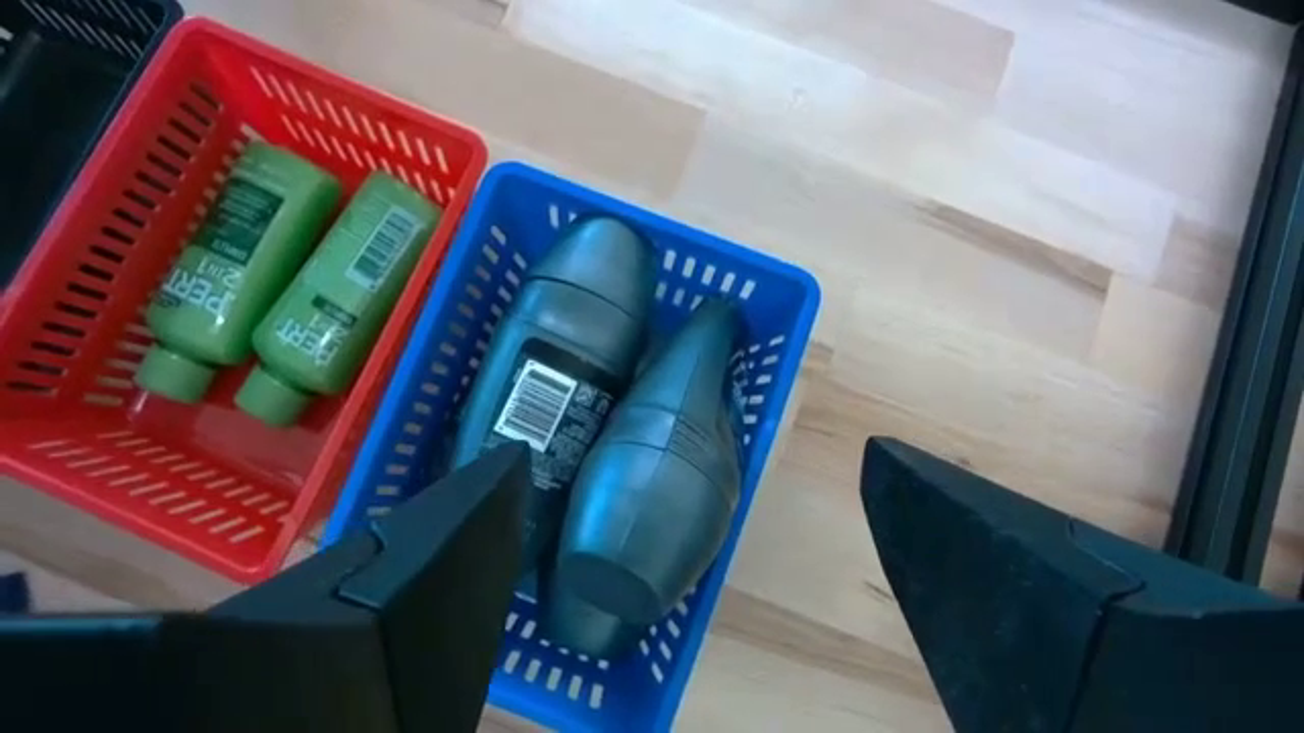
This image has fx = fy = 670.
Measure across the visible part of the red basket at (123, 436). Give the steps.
True span: about 15.0 cm
Edge pixels: (112, 519), (320, 70)
Span in pixels = sqrt((320 - 112)^2 + (519 - 70)^2) = 495 px
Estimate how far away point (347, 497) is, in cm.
19.2
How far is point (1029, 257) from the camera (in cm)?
27.1
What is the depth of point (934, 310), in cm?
26.7
